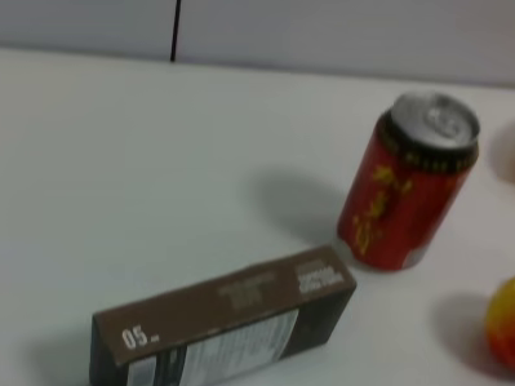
> What's the range from the camera to the brown box?
(a) 39.0 centimetres (b) 59.0 centimetres
(a) 39.0 centimetres
> Measure the brown box for me, longest side.
(a) 5.5 centimetres (b) 9.2 centimetres (c) 15.5 centimetres
(c) 15.5 centimetres
